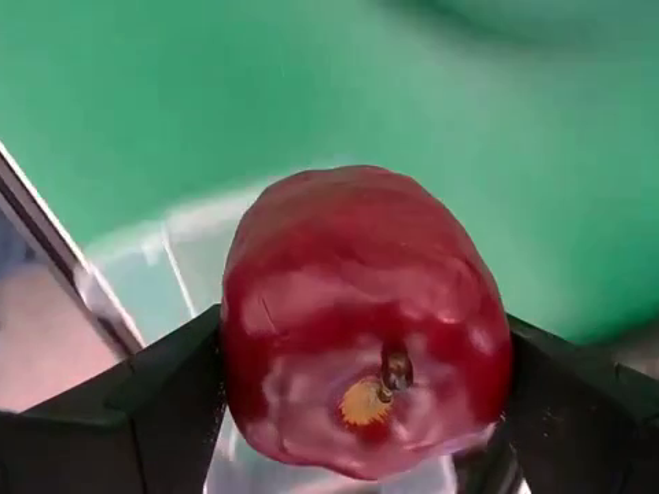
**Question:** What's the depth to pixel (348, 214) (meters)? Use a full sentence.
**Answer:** The distance between the lens and pixel (348, 214) is 0.086 m.

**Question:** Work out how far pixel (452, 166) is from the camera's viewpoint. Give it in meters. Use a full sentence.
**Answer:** From the lens, pixel (452, 166) is about 0.251 m away.

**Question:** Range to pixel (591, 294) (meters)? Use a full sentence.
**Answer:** The image puts pixel (591, 294) at a depth of 0.285 m.

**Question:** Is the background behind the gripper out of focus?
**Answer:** Yes, the background is blurred.

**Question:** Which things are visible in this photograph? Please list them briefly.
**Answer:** A red fruit-like object, black gripper fingers, a green surface, a pale translucent object and a dark strip with a light edge.

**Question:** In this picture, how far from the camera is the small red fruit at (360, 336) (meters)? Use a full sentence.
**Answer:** The small red fruit at (360, 336) appears at a camera distance of 0.076 m.

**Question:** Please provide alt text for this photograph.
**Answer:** A shiny, dark red, rounded fruit-like object is held between black gripper fingers above a blurred green and pale background.

